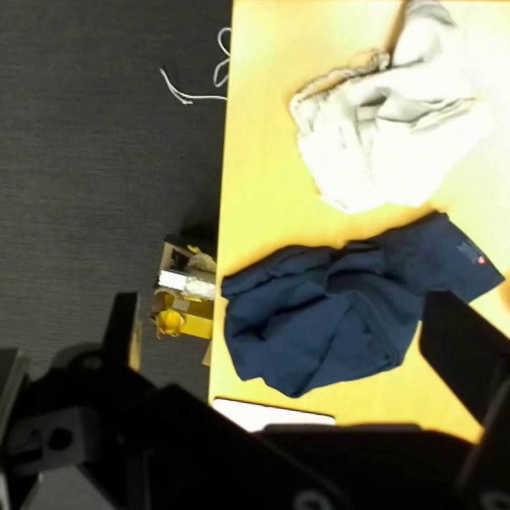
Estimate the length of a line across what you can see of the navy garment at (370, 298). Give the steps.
Actual span ≈ 37.7 cm
Endpoints: (226, 341), (491, 263)
Apparent span = √((491 − 226)² + (341 − 263)²) = 276 px
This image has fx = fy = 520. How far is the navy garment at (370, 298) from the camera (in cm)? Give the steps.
Depth = focal length × actual span / apparent span = 520 × 37.7 / 276 = 71.0 cm
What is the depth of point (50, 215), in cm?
163.0
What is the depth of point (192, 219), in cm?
158.0
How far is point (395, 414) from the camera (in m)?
0.823
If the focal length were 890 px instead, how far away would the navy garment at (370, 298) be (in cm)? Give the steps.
Depth = focal length × actual span / apparent span = 890 × 37.7 / 276 = 121.6 cm
